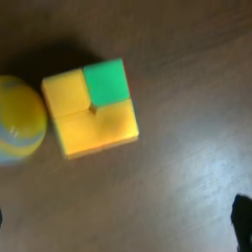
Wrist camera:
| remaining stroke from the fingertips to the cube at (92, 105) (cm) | 5.8 |
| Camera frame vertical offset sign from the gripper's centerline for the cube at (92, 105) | up |
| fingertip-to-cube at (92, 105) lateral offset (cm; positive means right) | -1.1 |
